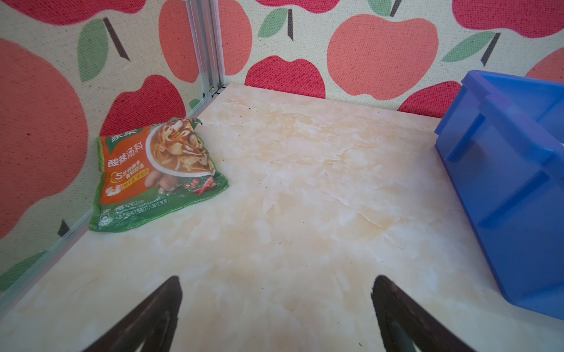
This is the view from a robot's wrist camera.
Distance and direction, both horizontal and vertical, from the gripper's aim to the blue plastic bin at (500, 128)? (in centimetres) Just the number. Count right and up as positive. [19.4, 4.3]
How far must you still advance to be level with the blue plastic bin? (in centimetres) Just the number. 10.4
